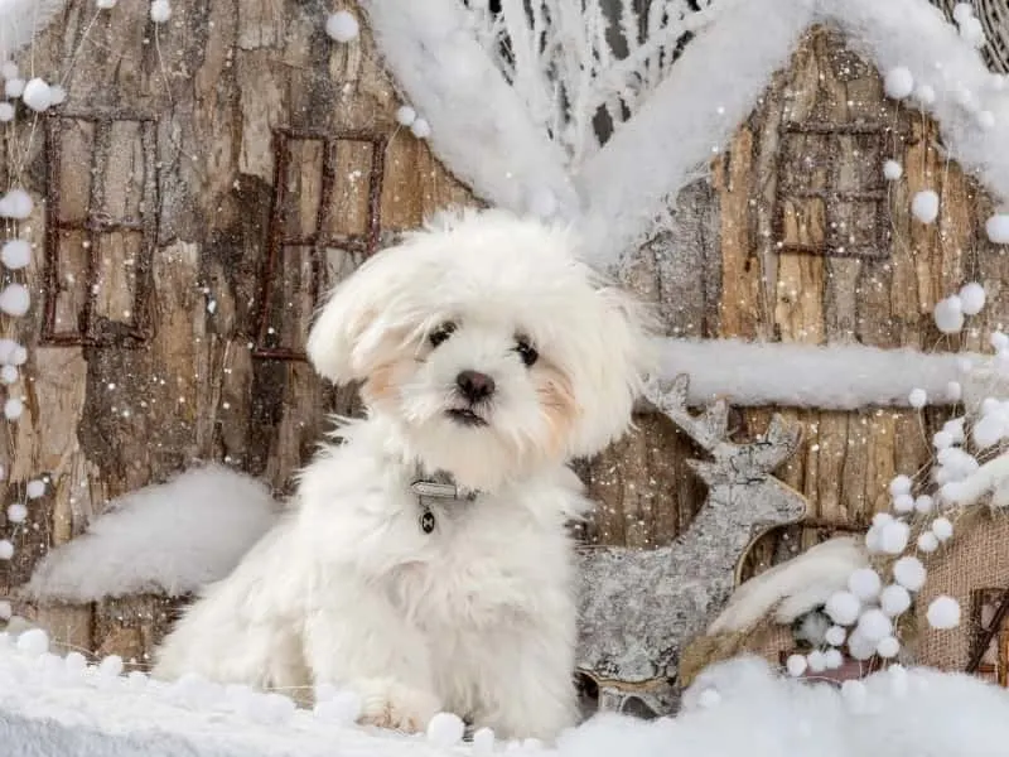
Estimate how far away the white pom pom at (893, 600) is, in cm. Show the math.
Endpoints: (893, 584), (893, 617)
Actual span ≈ 5.2 cm
Apparent span = 617 - 584 = 33 px
Focal length ≈ 1170 px
Distance from the camera = focal length * actual span / apparent span = 1170 * 5.2 / 33 = 184.4 cm
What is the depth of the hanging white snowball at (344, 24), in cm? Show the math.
Endpoints: (324, 26), (359, 26)
Actual span ≈ 6.2 cm
Apparent span = 359 - 324 = 35 px
Distance from the camera = focal length * actual span / apparent span = 1170 * 6.2 / 35 = 207.3 cm
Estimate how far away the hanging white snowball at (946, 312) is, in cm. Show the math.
Endpoints: (951, 295), (951, 334)
Actual span ≈ 7.0 cm
Apparent span = 334 - 295 = 39 px
Distance from the camera = focal length * actual span / apparent span = 1170 * 7.0 / 39 = 210.0 cm
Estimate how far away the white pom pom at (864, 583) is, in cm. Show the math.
Endpoints: (847, 585), (881, 585)
Actual span ≈ 5.5 cm
Apparent span = 881 - 847 = 34 px
Distance from the camera = focal length * actual span / apparent span = 1170 * 5.5 / 34 = 189.3 cm
